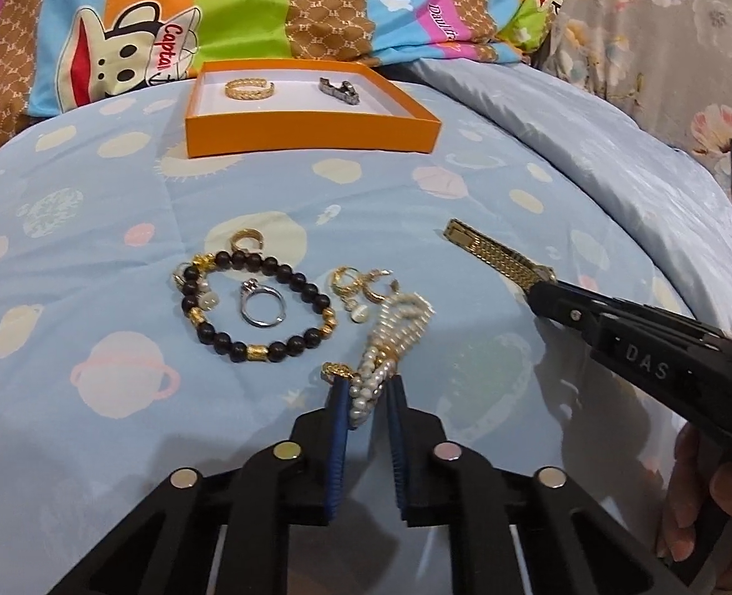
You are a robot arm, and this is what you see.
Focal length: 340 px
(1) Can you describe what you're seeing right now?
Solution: Dark gripper jaws are at a strand of white beads on a light blue, planet-patterned cloth, with a dark beaded bracelet, rings and other jewellery nearby, an orange and white box behind, and a second gripper holding a gold band at the right.
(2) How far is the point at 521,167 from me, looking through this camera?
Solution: Around 316 mm.
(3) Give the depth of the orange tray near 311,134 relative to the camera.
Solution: Around 234 mm.
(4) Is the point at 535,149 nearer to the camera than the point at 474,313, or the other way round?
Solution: The point at 474,313.
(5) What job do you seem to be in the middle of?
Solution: Picking up and sorting jewellery
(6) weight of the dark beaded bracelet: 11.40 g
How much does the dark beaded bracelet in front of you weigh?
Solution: The dark beaded bracelet weighs 11.40 g.
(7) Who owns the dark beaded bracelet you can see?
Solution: Can't tell from the photo
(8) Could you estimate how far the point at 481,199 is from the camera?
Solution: Around 248 mm.
